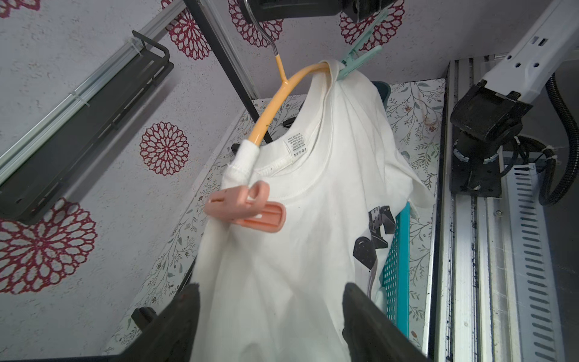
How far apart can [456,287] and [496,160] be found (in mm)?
242

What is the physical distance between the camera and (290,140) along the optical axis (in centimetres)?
21.2

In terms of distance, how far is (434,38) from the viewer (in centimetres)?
55.9

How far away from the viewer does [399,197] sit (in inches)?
11.34

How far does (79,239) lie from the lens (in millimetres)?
516

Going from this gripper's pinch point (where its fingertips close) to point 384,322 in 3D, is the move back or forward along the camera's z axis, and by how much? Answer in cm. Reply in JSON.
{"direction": "back", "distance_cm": 3.1}

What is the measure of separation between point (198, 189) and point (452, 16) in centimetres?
89.1

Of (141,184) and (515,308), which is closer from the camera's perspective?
(515,308)

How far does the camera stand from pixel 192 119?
731mm

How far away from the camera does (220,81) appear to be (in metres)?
0.809

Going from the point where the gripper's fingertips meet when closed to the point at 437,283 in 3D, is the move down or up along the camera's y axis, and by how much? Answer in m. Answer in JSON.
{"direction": "down", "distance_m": 0.119}

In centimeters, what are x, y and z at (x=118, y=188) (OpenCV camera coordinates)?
(-44.3, 2.5, 57.2)

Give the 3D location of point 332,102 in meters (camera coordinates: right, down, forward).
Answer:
(0.065, -0.082, 0.231)

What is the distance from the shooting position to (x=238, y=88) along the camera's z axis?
498 mm

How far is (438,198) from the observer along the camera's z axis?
41.7 centimetres

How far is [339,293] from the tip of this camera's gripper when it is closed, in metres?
0.085

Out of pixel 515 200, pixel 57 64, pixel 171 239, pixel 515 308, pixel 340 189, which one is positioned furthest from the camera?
pixel 171 239

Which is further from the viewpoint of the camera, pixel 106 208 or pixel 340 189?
pixel 106 208

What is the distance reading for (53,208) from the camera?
0.472m

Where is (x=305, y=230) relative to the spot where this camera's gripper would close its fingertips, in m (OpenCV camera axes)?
(0.026, -0.008, 0.084)

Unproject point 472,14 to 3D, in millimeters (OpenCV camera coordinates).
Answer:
(486, -380, 499)

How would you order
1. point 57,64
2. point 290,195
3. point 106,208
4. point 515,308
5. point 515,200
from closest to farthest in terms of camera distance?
point 290,195
point 515,308
point 515,200
point 57,64
point 106,208

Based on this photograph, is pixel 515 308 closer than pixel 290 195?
No

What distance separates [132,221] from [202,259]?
63.8 cm

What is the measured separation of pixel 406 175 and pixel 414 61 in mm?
521

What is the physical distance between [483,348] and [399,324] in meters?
0.155

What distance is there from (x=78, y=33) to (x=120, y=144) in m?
0.248
